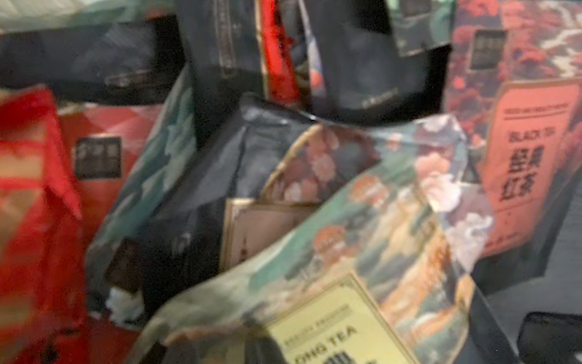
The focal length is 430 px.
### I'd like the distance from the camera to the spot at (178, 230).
Around 8.5 cm.

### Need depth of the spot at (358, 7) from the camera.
That's 9.1 cm.

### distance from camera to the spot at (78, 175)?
It's about 7.9 cm away.

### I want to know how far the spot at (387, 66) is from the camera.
9.7 cm, roughly.

